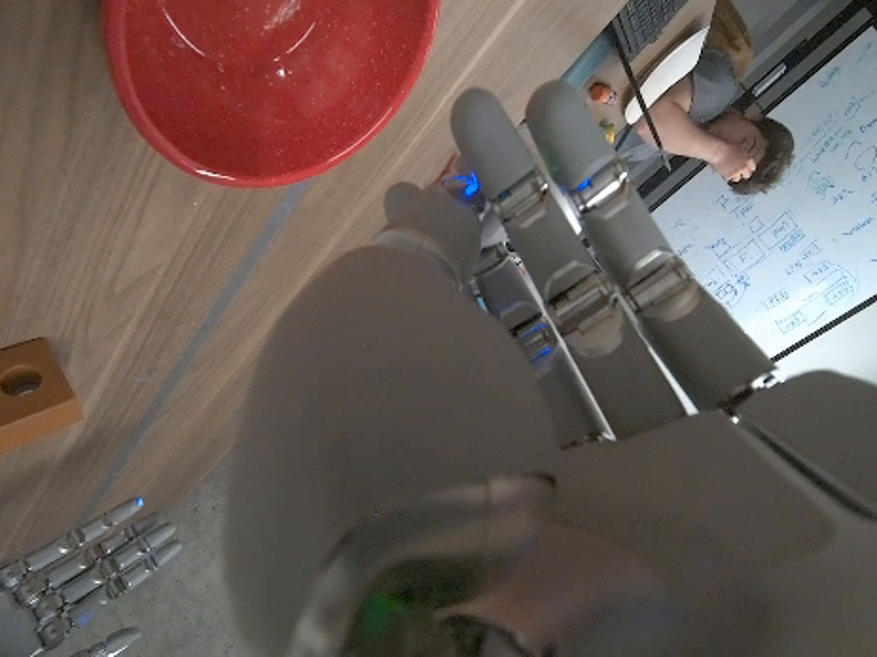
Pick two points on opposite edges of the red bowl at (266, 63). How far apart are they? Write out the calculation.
Physical span ≈ 15.5 cm
Edges: (114, 81), (413, 81)
Apparent span = 413 − 114 = 299 px
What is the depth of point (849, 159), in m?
1.560
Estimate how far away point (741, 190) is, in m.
1.327
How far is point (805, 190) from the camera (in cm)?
162.5
